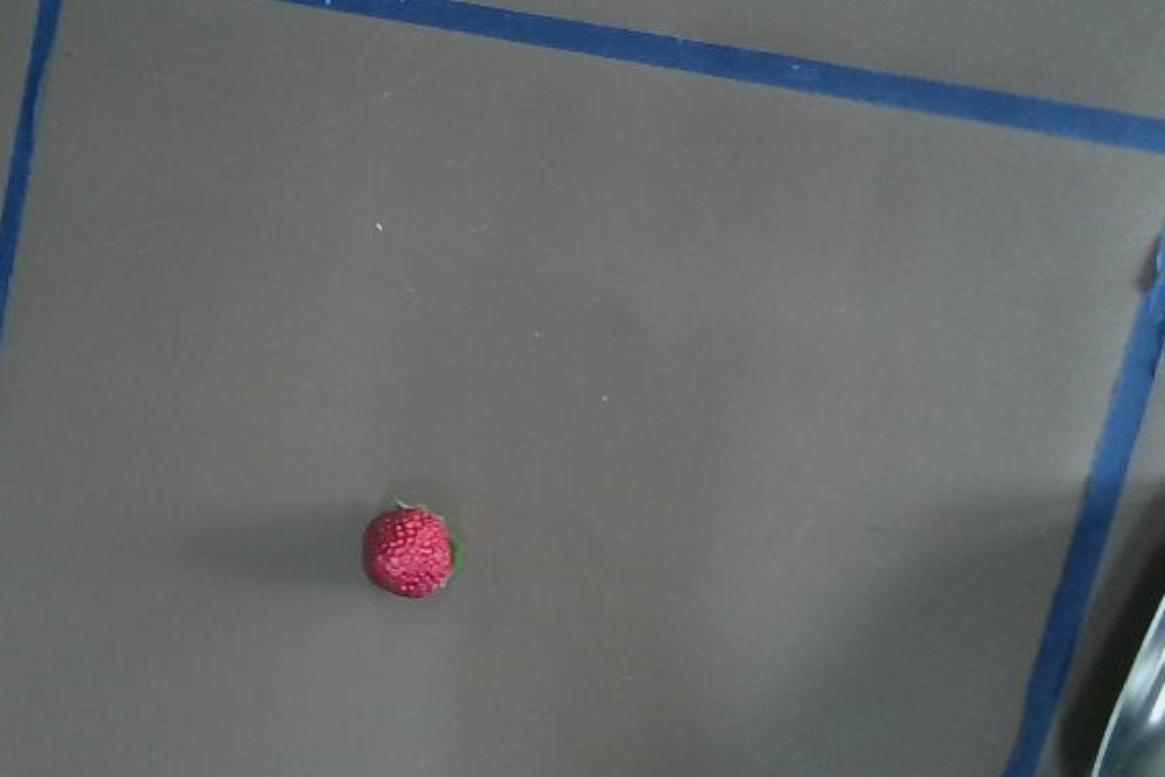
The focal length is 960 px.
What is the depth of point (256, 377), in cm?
35.8
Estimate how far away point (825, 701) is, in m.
0.32
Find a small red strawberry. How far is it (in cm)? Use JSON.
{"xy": [405, 541], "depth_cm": 32.6}
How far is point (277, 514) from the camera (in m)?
0.36
